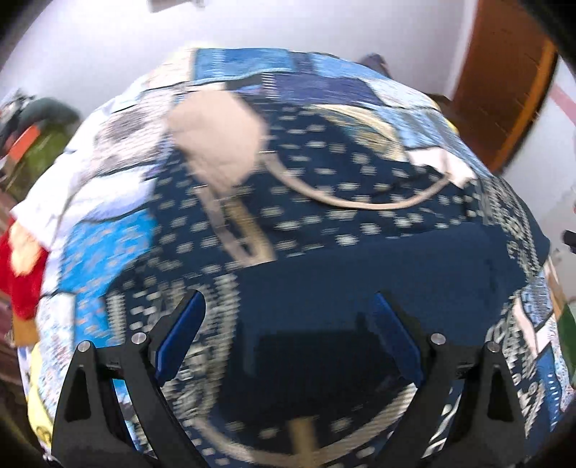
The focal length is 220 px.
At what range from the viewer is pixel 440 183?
0.223 meters

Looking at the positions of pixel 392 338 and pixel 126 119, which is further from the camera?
pixel 126 119

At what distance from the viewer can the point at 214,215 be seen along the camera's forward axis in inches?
9.41

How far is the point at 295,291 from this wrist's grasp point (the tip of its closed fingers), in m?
0.048

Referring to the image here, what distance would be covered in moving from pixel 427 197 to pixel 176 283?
0.308 meters

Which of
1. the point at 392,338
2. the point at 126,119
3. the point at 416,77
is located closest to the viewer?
the point at 392,338

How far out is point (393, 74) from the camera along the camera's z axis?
1266 mm

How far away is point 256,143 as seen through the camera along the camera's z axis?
0.761 ft

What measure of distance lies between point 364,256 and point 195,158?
230 mm

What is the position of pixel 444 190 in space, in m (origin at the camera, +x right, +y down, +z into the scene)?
(0.192, -0.052, 0.222)

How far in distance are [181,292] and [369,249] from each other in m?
0.203

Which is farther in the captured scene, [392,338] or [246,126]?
[246,126]

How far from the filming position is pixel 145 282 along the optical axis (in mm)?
232

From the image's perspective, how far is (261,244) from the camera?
0.735ft

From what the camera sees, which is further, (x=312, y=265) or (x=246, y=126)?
(x=246, y=126)

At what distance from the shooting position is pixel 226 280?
222mm

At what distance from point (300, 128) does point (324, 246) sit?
5.76 inches

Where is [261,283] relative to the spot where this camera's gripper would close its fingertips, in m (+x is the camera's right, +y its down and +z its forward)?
(-0.024, 0.010, 0.060)

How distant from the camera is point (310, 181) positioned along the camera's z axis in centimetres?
22.1

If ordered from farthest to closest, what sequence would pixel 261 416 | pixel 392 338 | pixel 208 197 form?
pixel 208 197, pixel 261 416, pixel 392 338

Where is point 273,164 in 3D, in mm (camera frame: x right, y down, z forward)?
(-16, -70, 221)

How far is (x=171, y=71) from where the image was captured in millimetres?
407

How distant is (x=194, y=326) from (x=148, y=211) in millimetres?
239

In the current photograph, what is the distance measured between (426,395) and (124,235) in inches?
13.96

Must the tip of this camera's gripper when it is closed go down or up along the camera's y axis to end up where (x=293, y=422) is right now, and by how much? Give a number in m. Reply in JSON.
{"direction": "down", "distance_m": 0.122}

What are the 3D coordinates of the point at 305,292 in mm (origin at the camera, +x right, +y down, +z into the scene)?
(13, 48, 174)

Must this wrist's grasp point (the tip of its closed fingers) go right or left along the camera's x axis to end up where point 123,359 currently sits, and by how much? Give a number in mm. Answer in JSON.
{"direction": "left", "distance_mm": 59}
